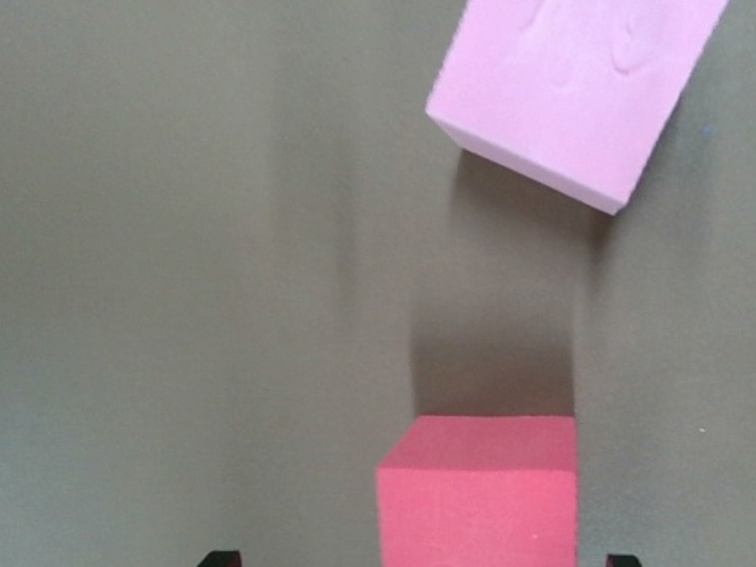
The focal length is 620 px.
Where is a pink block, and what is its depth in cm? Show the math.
Pixel: (585, 72)
Edge pixels: (467, 2), (678, 99)
Size in the image = √((678 − 467)² + (99 − 2)²) = 232 px
Real size ≈ 6.2 cm
Distance from the camera = focal length × real size ÷ size in the image = 620 × 6.2 ÷ 232 = 16.6 cm
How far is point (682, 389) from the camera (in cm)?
23.0
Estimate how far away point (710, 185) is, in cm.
21.6
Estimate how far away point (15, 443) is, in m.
0.282
